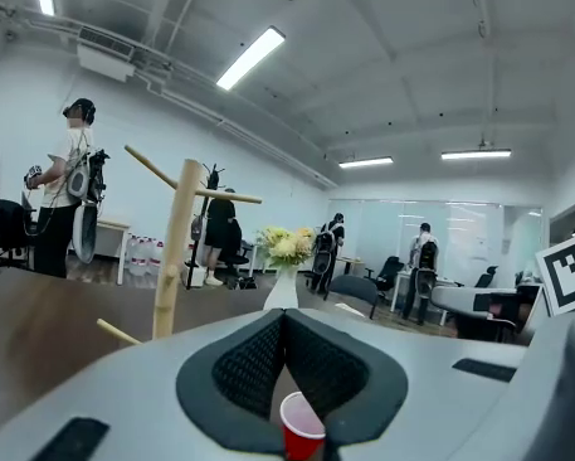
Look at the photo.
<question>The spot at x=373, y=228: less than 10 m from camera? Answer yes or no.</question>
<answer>yes</answer>
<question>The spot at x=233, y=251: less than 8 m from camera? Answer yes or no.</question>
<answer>yes</answer>
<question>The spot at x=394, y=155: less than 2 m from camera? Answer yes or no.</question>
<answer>no</answer>
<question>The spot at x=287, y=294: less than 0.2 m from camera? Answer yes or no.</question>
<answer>no</answer>
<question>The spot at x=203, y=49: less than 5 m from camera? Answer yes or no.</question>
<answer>yes</answer>
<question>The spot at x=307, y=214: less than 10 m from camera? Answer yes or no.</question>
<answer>yes</answer>
